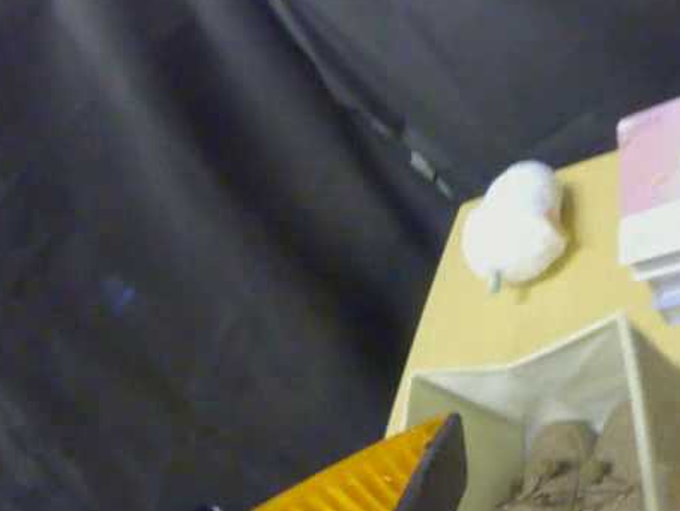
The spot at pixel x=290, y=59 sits 0.833 meters from the camera.
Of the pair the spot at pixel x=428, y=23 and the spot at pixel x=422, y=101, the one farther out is the spot at pixel x=422, y=101.
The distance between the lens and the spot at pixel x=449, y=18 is 0.707 meters.
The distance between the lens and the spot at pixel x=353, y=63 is 0.864 meters.
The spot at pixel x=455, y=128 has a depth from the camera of 0.891 meters.
